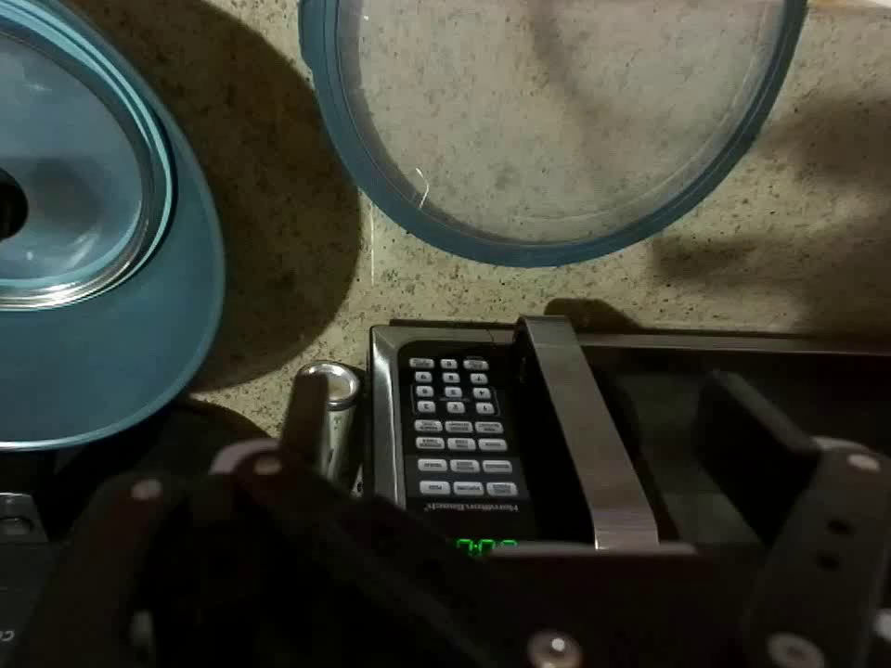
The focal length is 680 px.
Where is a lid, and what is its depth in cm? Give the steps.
Pixel: (540, 122)
Edge pixels: (329, 133), (755, 133)
Size in pixels = 755 - 329 = 426 px
Actual size ≈ 27.7 cm
Distance = focal length × actual size / size in pixels = 680 × 27.7 / 426 = 44.2 cm
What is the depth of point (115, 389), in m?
0.445
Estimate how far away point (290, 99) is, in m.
0.438
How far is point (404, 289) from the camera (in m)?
0.526
